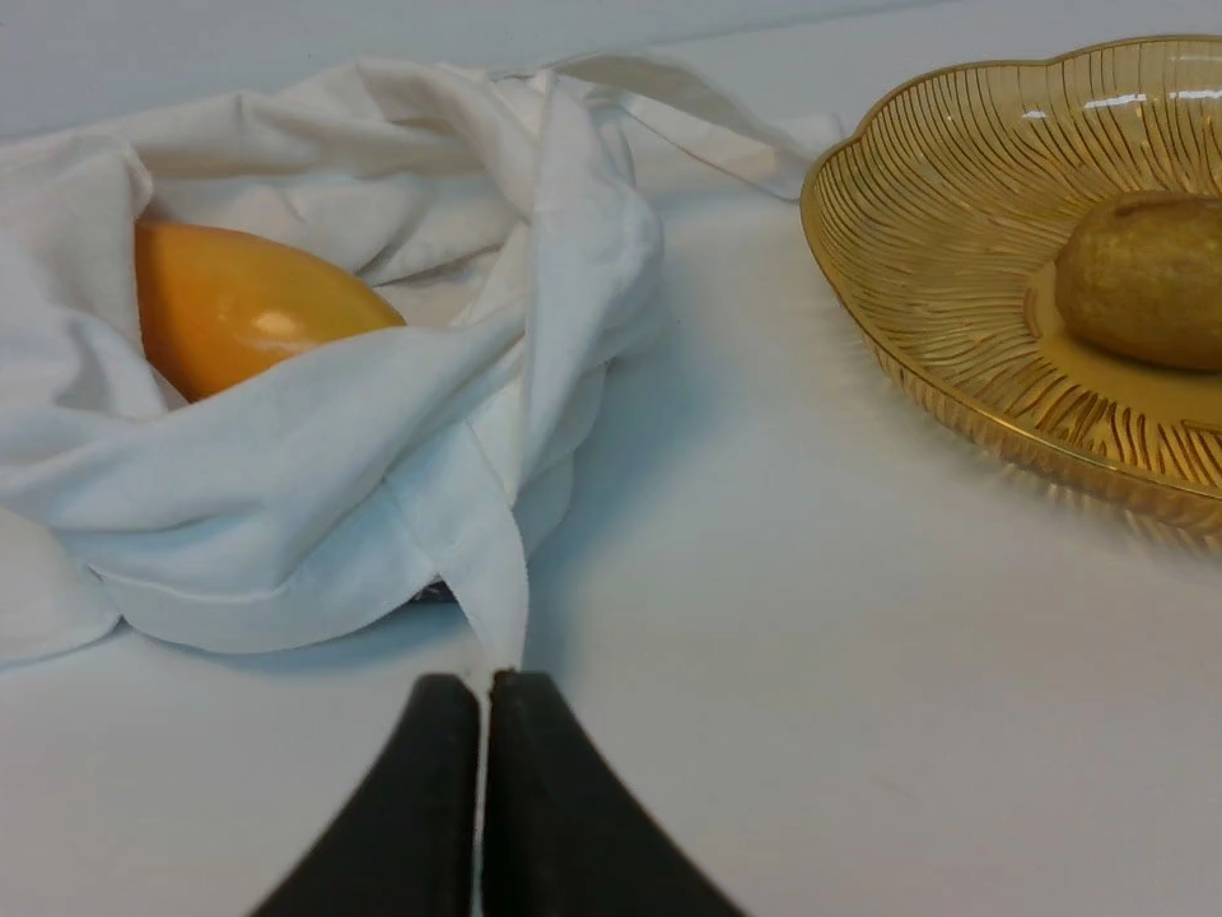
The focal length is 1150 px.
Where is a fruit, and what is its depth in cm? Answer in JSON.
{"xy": [1162, 259], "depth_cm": 31.8}
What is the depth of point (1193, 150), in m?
0.407
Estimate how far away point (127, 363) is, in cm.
27.3
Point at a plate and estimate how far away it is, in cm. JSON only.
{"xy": [947, 199], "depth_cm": 40.6}
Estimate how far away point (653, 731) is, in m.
0.272
